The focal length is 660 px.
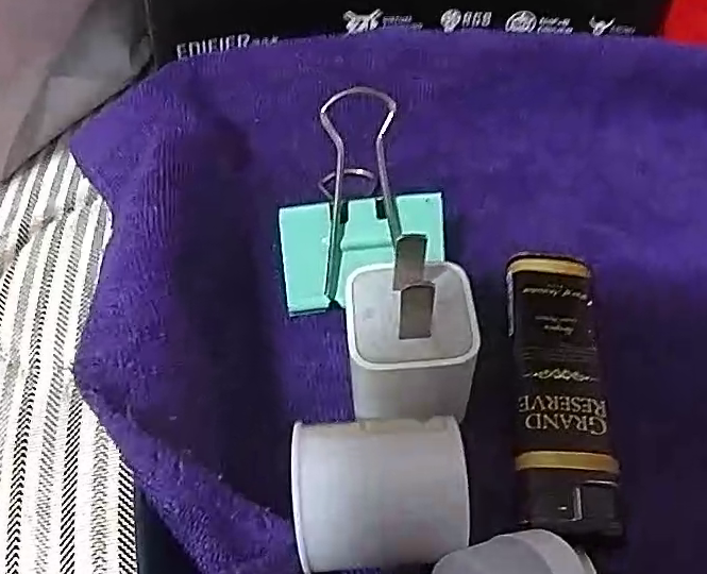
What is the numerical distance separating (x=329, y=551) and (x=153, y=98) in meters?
0.14

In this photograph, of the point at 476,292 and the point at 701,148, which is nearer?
the point at 476,292

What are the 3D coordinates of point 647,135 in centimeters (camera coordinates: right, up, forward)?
(10.0, 5.8, 21.1)

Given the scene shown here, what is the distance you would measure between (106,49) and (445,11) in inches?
5.15

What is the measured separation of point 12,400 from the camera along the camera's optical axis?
0.16 m

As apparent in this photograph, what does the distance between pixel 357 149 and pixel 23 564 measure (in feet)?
0.49

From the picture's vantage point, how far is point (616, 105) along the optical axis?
8.23 inches

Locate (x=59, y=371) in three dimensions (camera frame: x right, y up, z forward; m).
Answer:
(-0.084, -0.019, 0.170)

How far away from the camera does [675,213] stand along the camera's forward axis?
0.626ft

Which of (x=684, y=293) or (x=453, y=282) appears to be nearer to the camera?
(x=453, y=282)

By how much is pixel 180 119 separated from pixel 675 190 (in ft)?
0.51

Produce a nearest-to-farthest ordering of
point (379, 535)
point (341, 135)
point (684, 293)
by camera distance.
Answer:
1. point (379, 535)
2. point (684, 293)
3. point (341, 135)

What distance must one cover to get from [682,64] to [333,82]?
0.12m

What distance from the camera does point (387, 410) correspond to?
5.03 inches

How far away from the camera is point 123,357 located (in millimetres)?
120

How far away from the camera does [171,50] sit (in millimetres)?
238

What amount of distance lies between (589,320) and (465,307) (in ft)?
0.13

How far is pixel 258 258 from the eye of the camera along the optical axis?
17.5 centimetres

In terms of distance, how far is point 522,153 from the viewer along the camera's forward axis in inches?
8.06

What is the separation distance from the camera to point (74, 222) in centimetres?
20.8

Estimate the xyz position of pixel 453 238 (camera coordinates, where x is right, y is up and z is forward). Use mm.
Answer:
(28, 14, 183)

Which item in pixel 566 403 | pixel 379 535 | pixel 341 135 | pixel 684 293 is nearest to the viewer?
pixel 379 535

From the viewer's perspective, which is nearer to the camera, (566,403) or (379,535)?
(379,535)
